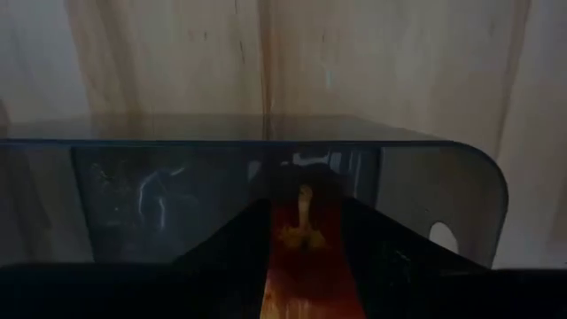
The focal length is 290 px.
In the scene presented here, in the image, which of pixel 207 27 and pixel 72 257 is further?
pixel 72 257

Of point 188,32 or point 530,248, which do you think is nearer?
point 188,32

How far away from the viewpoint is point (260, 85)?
155 mm

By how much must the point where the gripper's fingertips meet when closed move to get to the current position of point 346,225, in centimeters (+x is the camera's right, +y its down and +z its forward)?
(1.1, 0.3, -1.0)

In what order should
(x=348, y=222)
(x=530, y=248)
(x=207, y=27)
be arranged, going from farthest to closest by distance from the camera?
(x=530, y=248) > (x=207, y=27) > (x=348, y=222)

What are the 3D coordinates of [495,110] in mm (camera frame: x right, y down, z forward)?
(121, -30, 163)

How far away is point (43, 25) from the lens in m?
0.142

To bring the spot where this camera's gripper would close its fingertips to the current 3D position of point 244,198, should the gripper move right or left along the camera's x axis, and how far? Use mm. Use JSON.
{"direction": "left", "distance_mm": 35}

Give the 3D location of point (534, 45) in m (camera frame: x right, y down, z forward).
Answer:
(0.134, -0.063, 0.153)

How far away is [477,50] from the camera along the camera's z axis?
153 mm

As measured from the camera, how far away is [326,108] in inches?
6.28

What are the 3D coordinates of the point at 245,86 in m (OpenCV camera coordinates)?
(-0.021, -0.041, 0.155)

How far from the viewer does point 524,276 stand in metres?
0.036

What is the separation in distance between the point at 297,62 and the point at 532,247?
20.0 centimetres

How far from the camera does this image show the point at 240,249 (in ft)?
0.223

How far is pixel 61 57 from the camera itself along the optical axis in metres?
0.146

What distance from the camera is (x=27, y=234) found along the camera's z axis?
0.576 ft

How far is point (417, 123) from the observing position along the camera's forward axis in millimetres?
164

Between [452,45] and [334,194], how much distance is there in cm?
10.3

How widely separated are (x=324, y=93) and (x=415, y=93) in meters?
0.051

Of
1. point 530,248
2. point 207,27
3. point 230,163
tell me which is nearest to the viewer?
point 207,27

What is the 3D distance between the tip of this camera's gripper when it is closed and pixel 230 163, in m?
0.073

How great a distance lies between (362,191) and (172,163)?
114 mm

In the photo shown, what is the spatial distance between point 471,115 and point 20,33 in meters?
0.244

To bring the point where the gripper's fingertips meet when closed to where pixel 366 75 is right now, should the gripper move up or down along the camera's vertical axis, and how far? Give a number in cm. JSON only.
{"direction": "up", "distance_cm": 6.6}

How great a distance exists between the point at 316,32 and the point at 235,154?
0.079m

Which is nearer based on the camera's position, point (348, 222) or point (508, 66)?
point (348, 222)
